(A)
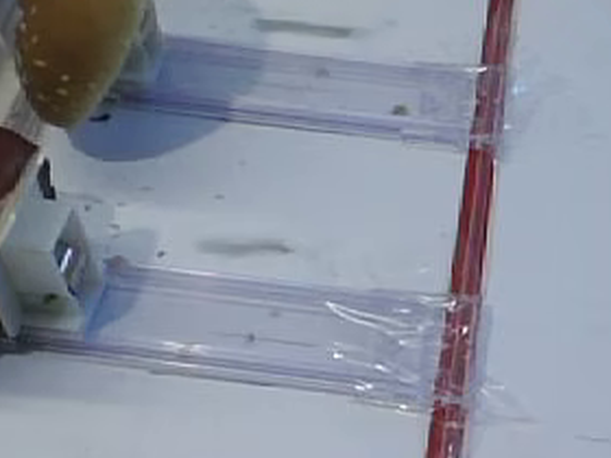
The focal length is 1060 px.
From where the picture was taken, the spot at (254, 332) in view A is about thirty-four centimetres away.
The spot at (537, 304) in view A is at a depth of thirty-four centimetres.
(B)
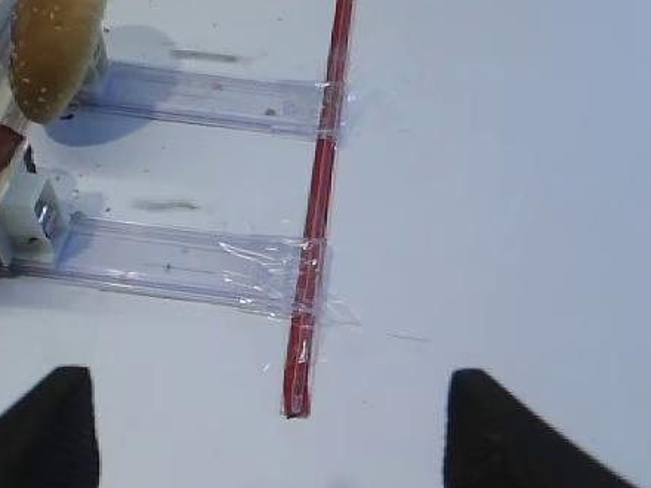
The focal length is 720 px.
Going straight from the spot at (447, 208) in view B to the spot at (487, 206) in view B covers two centimetres.
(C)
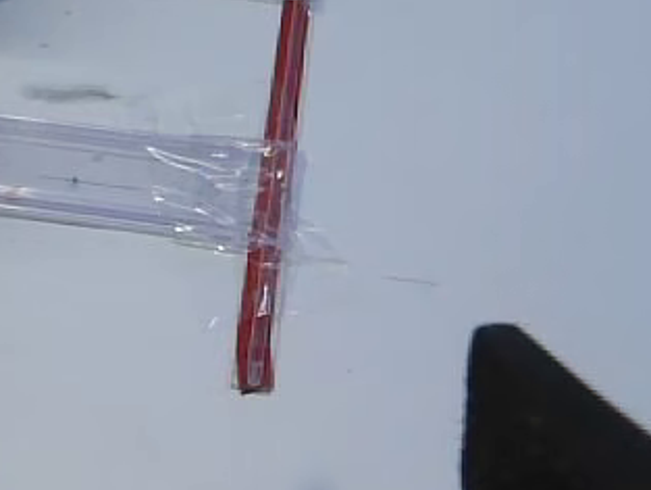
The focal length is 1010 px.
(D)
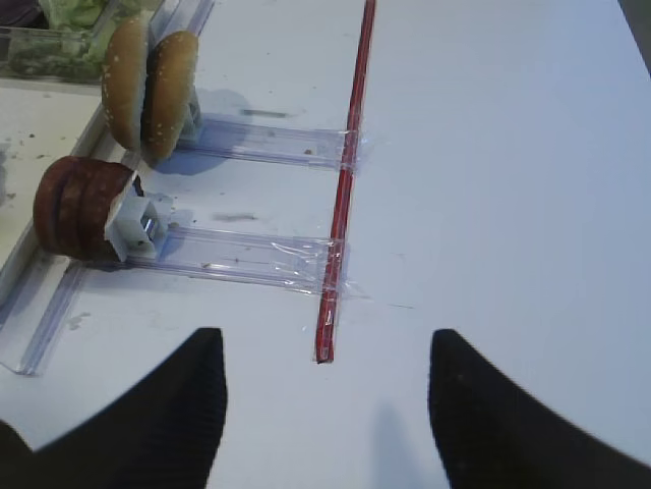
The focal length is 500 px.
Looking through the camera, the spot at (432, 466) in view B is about twenty-nine centimetres away.
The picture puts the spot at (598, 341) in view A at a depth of thirty-three centimetres.
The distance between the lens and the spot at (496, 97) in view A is forty centimetres.
